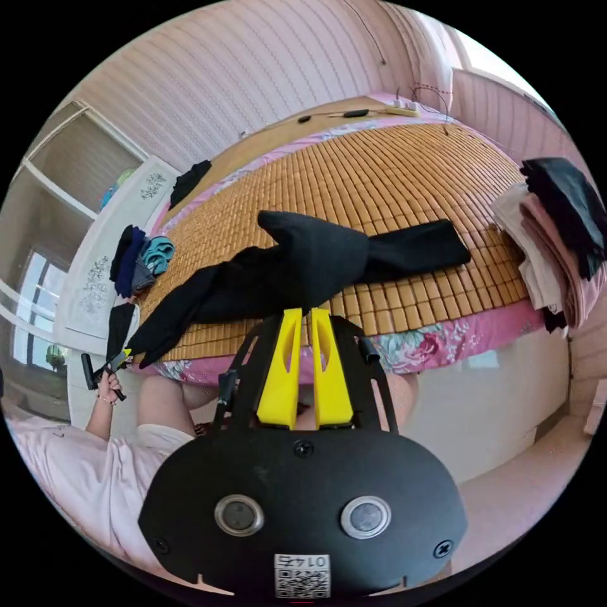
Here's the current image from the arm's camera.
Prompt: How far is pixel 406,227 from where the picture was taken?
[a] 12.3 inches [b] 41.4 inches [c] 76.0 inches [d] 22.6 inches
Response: a

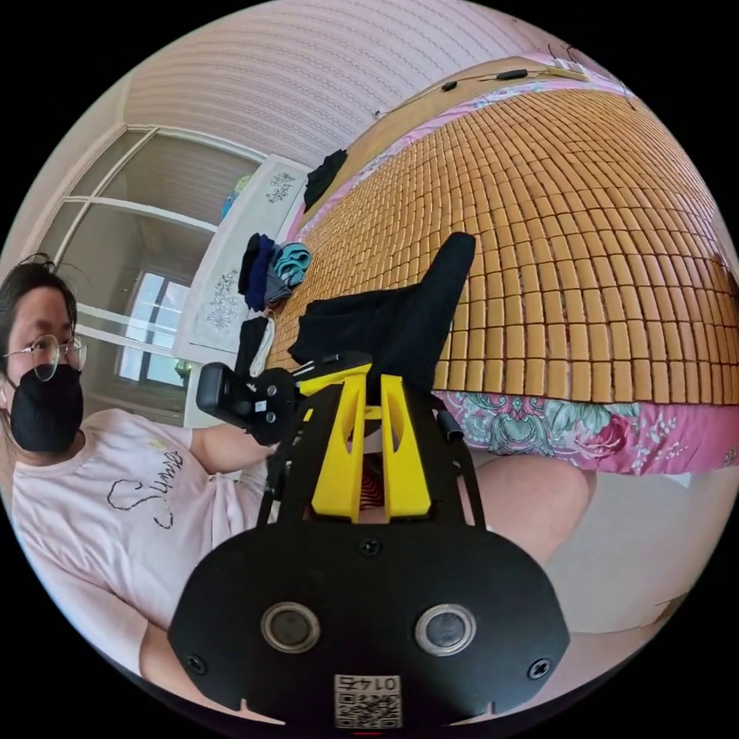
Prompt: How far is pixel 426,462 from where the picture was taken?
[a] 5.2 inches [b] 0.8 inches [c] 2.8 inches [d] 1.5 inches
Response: c

